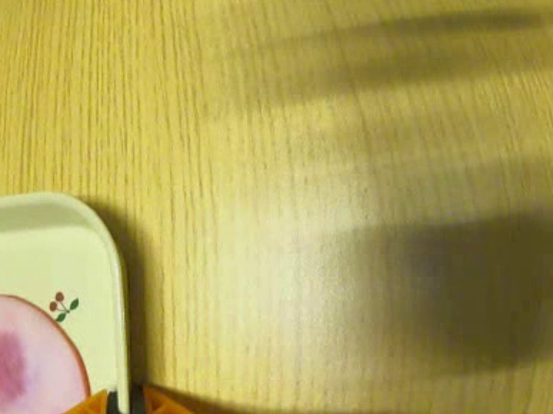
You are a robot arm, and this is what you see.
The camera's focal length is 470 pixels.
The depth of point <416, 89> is 131 millimetres.
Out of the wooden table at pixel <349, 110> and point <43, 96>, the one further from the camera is point <43, 96>.
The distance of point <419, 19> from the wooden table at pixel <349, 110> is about 44 millimetres.
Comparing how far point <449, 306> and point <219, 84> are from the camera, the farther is point <219, 84>.
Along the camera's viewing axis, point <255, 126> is 141 millimetres out.
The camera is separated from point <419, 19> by 133 millimetres.
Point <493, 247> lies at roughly 120 millimetres from the camera.
